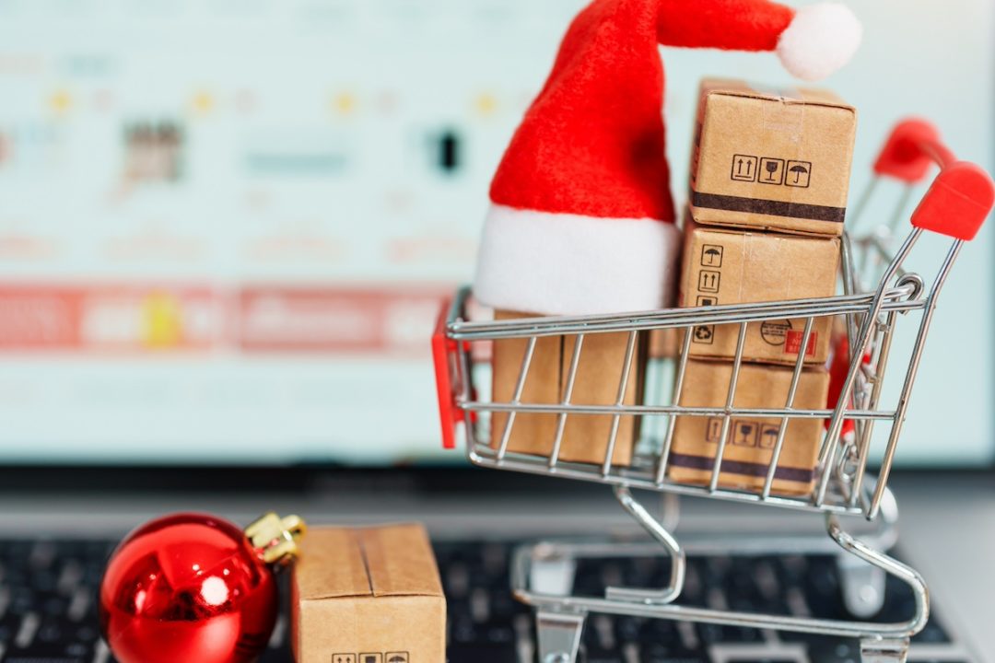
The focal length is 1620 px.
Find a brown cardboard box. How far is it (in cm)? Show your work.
Pixel: (772, 159)
Edge pixels: (695, 143), (848, 173)
Size in pixels = √((848 - 695)² + (173 - 143)²) = 156 px
Real size ≈ 3.2 cm
Depth = focal length · real size / size in pixels = 1620 · 3.2 / 156 = 33.2 cm
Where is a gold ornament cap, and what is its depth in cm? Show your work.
Pixel: (276, 537)
Edge pixels: (246, 536), (303, 535)
Size in pixels = √((303 - 246)² + (536 - 535)²) = 57 px
Real size ≈ 1.3 cm
Depth = focal length · real size / size in pixels = 1620 · 1.3 / 57 = 36.9 cm
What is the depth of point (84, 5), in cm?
45.8
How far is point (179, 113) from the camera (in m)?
0.465
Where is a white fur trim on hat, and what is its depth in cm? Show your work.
Pixel: (575, 262)
Edge pixels: (477, 261), (676, 266)
Size in pixels = √((676 - 477)² + (266 - 261)²) = 199 px
Real size ≈ 4.3 cm
Depth = focal length · real size / size in pixels = 1620 · 4.3 / 199 = 35.0 cm
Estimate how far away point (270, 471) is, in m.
0.482
